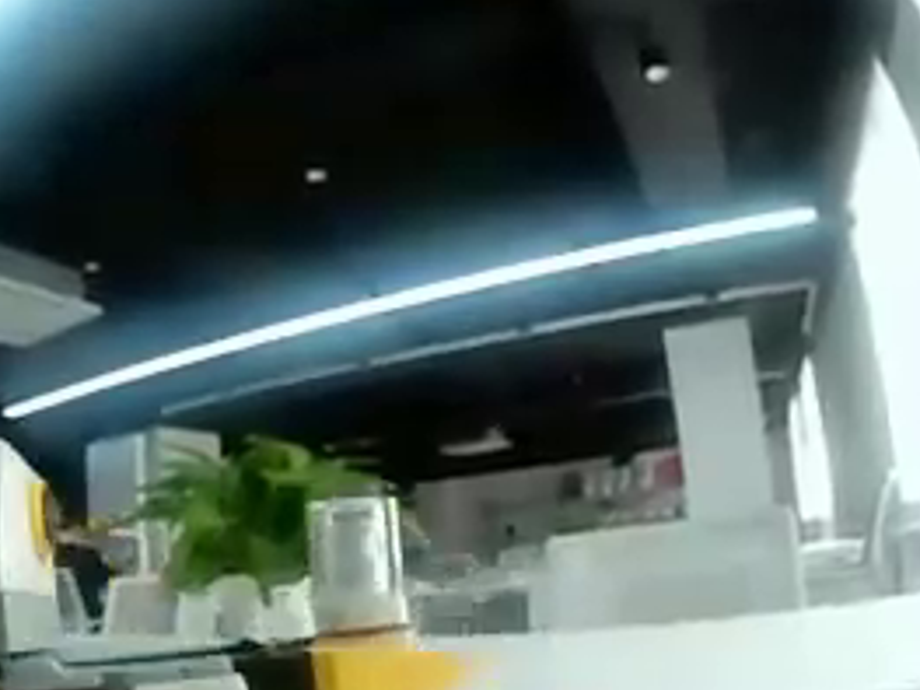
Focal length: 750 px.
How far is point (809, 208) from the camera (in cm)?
332.7
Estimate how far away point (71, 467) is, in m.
5.517
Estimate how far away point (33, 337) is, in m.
4.104
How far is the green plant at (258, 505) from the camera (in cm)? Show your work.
Physical span ~ 18.4 cm
Opposite edges: (258, 439), (258, 579)
Span in pixels = 579 - 439 = 140 px
Distance = focal length * physical span / span in pixels = 750 * 18.4 / 140 = 98.6 cm
